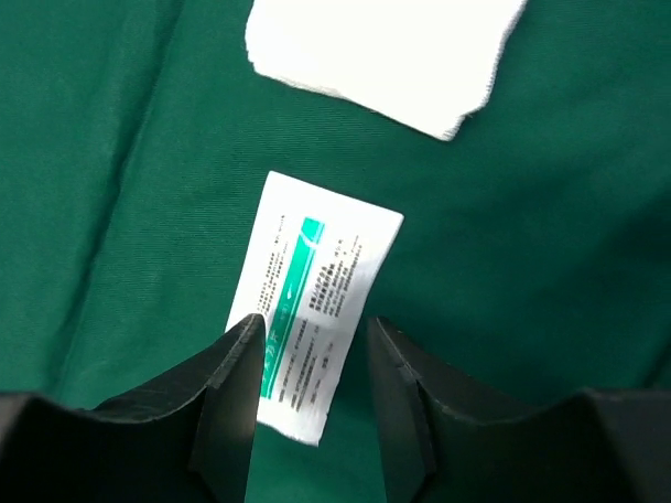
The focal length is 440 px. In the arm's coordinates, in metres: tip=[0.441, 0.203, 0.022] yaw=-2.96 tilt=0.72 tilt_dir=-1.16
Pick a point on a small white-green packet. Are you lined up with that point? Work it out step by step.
Small white-green packet: pixel (324, 287)
Going straight down, the gripper lands at: (312, 311)
Error right in the image ≈ 0.004 m
Error up in the image ≈ 0.009 m
Image right, in the arm's axes = (cos(yaw), sin(yaw)) = (cos(-2.96), sin(-2.96)) = (-0.984, -0.181)
Image up, in the arm's axes = (-sin(yaw), cos(yaw)) = (0.181, -0.984)
Move = error right × image right + error up × image up = 0.004 × (-0.984, -0.181) + 0.009 × (0.181, -0.984) = (-0.002, -0.010) m
New position = tip + move = (0.441, 0.203) + (-0.002, -0.010) = (0.439, 0.193) m
Length of the move = √((-0.002)² + (-0.010)²) = 0.010 m
Lined up (within 0.02 m)? 0.010 < 0.02, so yes
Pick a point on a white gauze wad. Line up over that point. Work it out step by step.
White gauze wad: pixel (385, 50)
Going straight down, the gripper lands at: (312, 311)
Error right in the image ≈ 0.024 m
Error up in the image ≈ 0.085 m
Image right, in the arm's axes = (cos(yaw), sin(yaw)) = (cos(-2.96), sin(-2.96)) = (-0.984, -0.181)
Image up, in the arm's axes = (-sin(yaw), cos(yaw)) = (0.181, -0.984)
Move = error right × image right + error up × image up = 0.024 × (-0.984, -0.181) + 0.085 × (0.181, -0.984) = (-0.008, -0.088) m
New position = tip + move = (0.441, 0.203) + (-0.008, -0.088) = (0.433, 0.115) m
Length of the move = √((-0.008)² + (-0.088)²) = 0.088 m
Lined up to begin with (within 0.02 m)? 0.088 ≥ 0.02, so no
